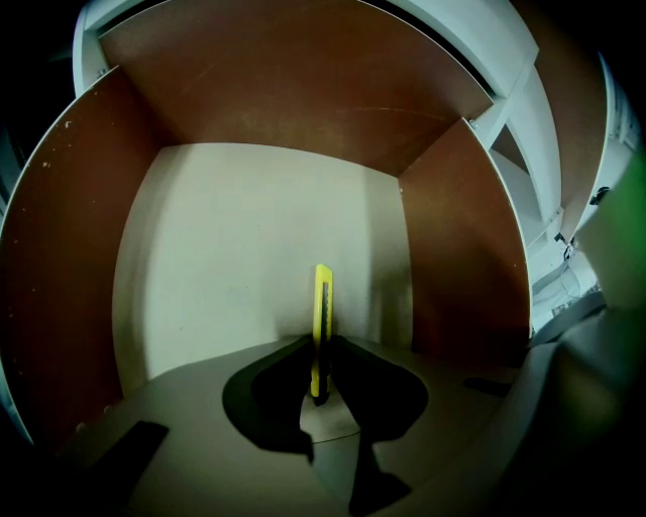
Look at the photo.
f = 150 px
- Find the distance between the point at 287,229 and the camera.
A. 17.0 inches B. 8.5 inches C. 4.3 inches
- C
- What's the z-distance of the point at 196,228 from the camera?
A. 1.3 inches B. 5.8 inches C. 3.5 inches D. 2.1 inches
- C
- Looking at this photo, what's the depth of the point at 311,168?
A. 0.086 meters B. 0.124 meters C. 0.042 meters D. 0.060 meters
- B
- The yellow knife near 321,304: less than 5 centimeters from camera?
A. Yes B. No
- B
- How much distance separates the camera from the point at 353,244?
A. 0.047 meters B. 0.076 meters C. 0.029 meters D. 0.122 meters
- D
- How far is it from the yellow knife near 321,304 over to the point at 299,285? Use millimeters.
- 23 millimeters
